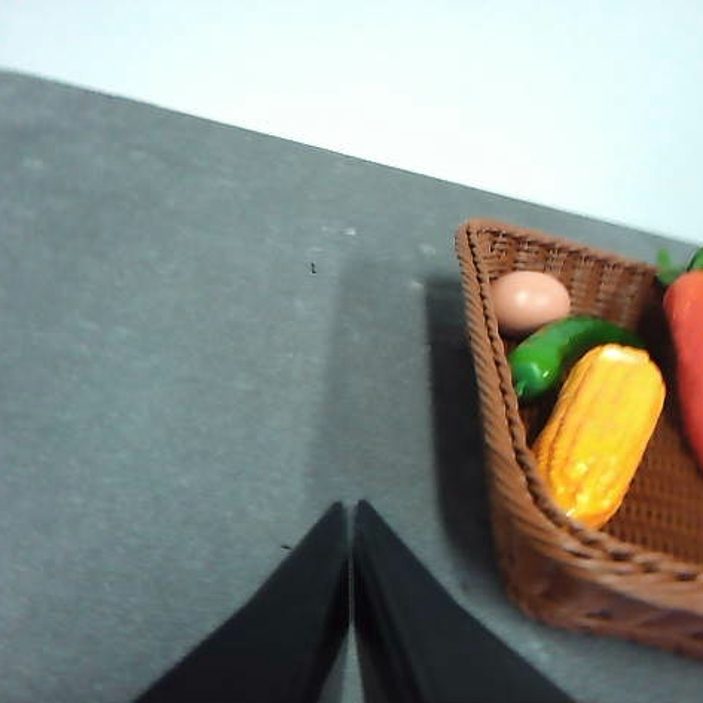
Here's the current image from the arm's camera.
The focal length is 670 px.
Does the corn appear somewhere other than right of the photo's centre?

no

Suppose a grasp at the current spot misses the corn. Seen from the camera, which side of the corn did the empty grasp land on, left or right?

left

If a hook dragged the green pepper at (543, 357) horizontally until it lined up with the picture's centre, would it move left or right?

left

